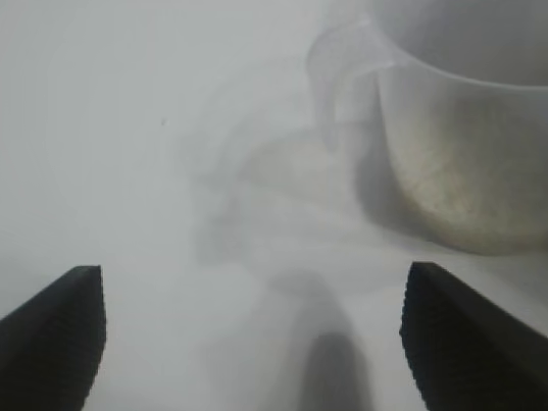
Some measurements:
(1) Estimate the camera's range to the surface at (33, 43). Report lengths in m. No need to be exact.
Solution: 0.30 metres
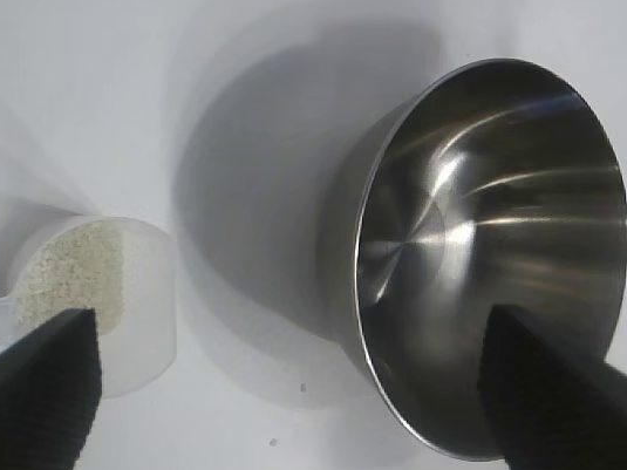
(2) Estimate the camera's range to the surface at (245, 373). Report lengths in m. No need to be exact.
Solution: 0.37 metres
